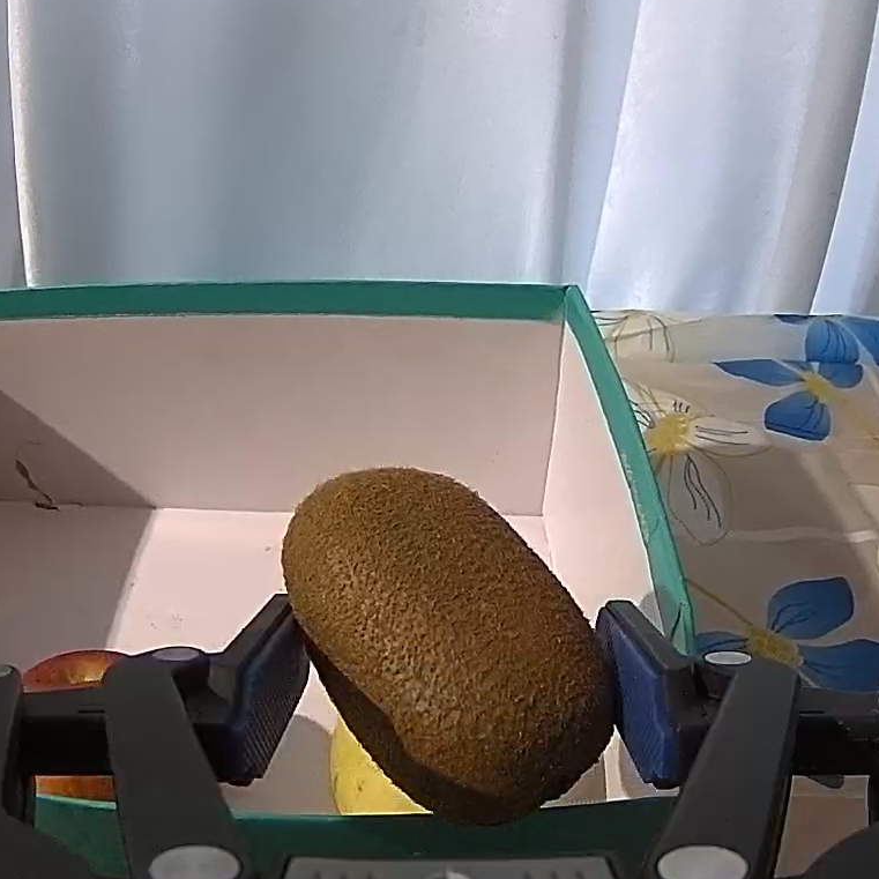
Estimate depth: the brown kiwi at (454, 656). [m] Estimated at 0.11 m.
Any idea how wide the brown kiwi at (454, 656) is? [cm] 4 cm, roughly.
